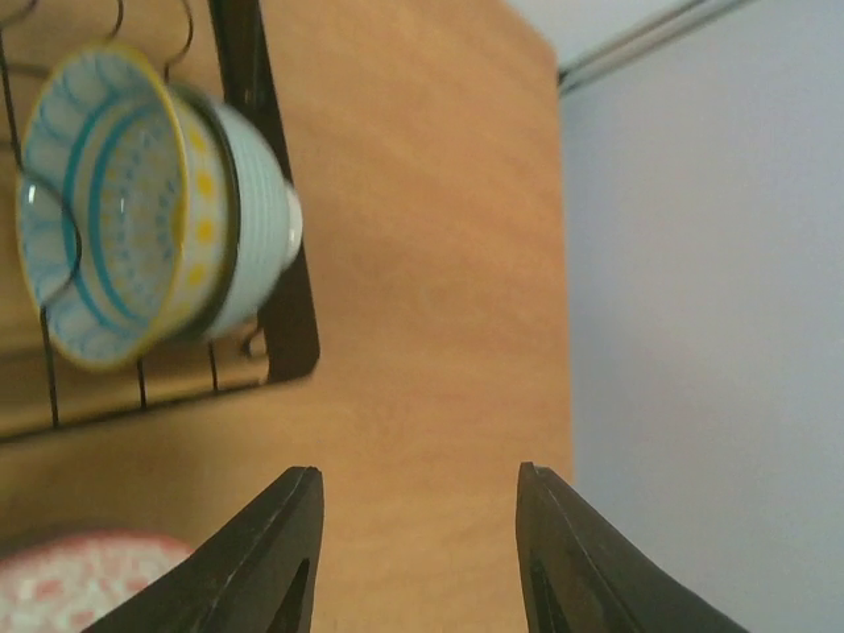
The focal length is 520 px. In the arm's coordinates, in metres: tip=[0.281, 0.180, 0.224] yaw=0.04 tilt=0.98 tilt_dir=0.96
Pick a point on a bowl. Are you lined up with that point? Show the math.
Bowl: at (124, 257)
Going straight down, the gripper lands at: (123, 470)
Gap right in the image ≈ -0.022 m
Gap up in the image ≈ 0.092 m
Image right, in the arm's axes = (cos(yaw), sin(yaw)) = (cos(0.04), sin(0.04)) = (0.999, 0.040)
Image up, in the arm's axes = (-sin(yaw), cos(yaw)) = (-0.040, 0.999)
Move = gap right × image right + gap up × image up = -0.022 × (0.999, 0.040) + 0.092 × (-0.040, 0.999) = (-0.026, 0.091) m
Goal = tip + move = (0.281, 0.180) + (-0.026, 0.091) = (0.255, 0.271) m
Distance to move = √((-0.026)² + 0.091²) = 0.095 m
Lined up (within 0.02 m)? 0.095 ≥ 0.02, so no
